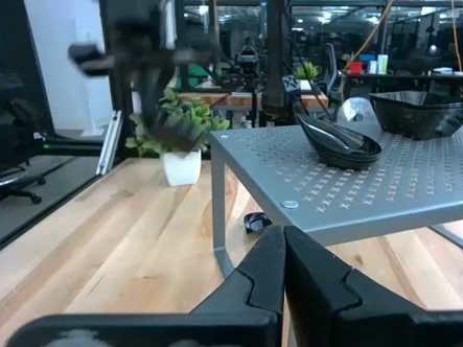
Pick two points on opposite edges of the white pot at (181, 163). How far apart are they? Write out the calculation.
Actual size ≈ 6.1 cm
Edge pixels: (164, 169), (199, 167)
Apparent size = √((199 − 164)² + (169 − 167)²) = 35 px
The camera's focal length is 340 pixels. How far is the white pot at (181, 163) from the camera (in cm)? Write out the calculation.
Depth = focal length × actual size / apparent size = 340 × 6.1 / 35 = 59.3 cm
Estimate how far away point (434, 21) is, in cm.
394.4
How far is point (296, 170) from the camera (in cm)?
25.3
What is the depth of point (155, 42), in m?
0.418
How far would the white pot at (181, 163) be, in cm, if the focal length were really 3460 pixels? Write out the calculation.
Depth = focal length × actual size / apparent size = 3460 × 6.1 / 35 = 603.0 cm
